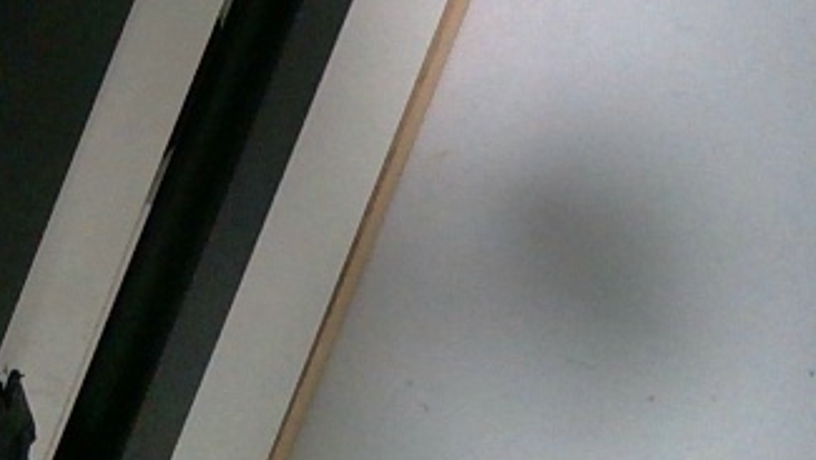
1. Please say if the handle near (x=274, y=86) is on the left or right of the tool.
left
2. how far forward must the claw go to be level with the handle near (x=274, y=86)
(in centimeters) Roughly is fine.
2
